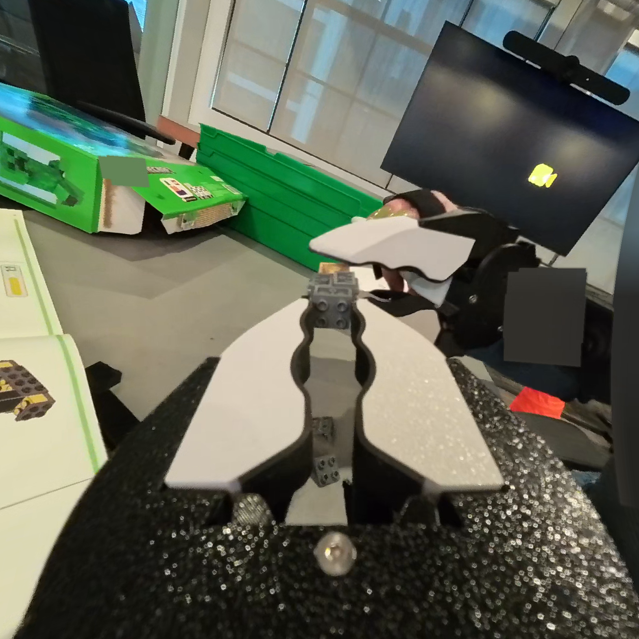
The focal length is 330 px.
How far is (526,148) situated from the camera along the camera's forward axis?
236.2cm

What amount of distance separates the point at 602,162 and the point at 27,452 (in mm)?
3282

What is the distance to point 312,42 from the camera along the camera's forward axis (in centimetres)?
352.8

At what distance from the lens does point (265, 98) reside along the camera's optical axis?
3809mm

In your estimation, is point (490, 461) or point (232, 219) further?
point (232, 219)

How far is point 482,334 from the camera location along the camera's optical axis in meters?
0.217

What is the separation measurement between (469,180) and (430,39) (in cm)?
194.2

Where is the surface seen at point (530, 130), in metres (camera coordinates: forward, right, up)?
(2.322, 1.523, 1.350)

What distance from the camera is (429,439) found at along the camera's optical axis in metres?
0.070

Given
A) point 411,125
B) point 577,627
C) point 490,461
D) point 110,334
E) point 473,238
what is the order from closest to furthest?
point 577,627
point 490,461
point 473,238
point 110,334
point 411,125

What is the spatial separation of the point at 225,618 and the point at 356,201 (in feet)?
1.570

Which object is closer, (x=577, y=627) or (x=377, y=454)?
(x=577, y=627)

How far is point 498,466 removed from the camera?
0.065 m

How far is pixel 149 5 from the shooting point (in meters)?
3.275

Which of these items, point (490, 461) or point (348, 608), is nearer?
point (348, 608)

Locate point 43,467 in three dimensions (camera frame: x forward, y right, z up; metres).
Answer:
(0.147, -0.120, -0.065)

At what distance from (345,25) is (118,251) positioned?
4.288m

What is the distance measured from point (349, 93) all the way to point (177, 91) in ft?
6.072

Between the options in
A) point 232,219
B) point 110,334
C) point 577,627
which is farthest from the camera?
point 232,219

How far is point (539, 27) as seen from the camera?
123.03 inches

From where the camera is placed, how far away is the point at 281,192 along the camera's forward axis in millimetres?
504

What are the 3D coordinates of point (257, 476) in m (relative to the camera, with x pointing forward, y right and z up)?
(0.065, -0.012, -0.031)

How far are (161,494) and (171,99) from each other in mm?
4527
